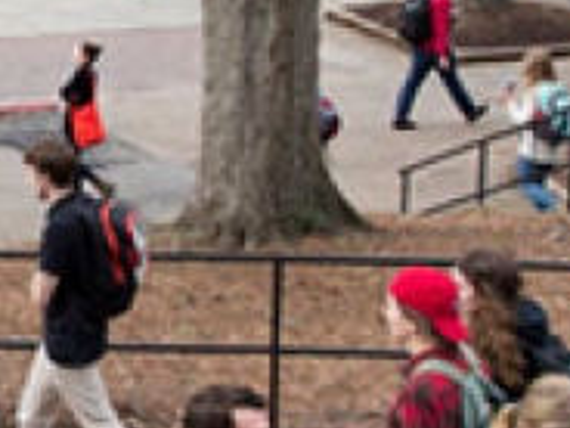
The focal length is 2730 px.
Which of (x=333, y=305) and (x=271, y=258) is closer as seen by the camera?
(x=271, y=258)

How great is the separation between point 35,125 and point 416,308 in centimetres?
1664

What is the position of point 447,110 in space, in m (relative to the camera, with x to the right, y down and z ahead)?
(1.46, -0.94, 24.78)

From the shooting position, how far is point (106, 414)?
399 inches

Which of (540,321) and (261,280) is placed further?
(261,280)

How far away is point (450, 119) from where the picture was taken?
24.3 meters

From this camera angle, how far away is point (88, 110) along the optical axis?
822 inches

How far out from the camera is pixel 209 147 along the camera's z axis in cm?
1573

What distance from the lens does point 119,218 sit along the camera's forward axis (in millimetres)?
9787

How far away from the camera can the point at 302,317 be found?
13991 millimetres

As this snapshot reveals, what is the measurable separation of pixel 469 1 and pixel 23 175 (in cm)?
748

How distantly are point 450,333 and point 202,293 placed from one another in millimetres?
6991

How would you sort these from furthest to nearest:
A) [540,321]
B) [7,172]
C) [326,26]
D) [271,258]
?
[326,26] > [7,172] > [271,258] > [540,321]

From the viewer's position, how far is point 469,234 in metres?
16.7

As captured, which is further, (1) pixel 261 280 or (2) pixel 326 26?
(2) pixel 326 26

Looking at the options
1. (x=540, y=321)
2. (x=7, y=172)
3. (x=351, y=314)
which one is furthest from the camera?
(x=7, y=172)

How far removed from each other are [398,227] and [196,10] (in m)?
13.7

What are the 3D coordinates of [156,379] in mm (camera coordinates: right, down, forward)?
(-597, 770, 12696)

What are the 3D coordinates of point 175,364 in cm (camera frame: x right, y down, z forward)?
(-53, 72, 1310)

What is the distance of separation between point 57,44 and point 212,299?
13896 mm

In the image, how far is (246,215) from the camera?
15.6 metres

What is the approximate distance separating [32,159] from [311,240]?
6.14 m

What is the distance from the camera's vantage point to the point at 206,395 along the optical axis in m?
6.44
